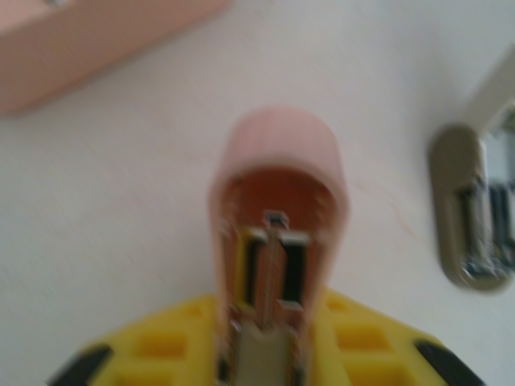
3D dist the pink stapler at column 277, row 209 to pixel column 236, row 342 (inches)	1.6
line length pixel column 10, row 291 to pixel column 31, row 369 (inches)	1.1
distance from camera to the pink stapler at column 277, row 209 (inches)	2.7
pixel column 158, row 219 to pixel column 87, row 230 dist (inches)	1.0
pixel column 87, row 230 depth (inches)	4.6
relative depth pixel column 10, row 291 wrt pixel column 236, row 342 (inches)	1.1
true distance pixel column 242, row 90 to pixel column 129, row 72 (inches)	1.8
